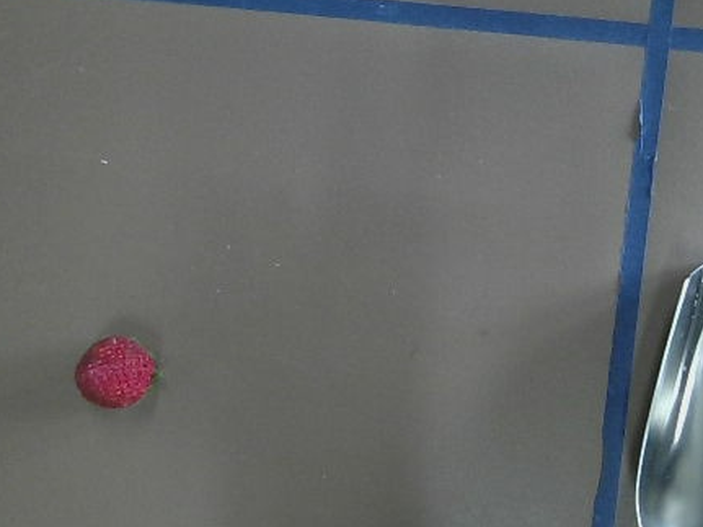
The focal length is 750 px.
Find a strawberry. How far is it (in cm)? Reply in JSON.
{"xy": [118, 372], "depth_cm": 31.7}
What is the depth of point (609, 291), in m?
0.333
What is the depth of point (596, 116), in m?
0.331
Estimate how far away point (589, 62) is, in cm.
33.0
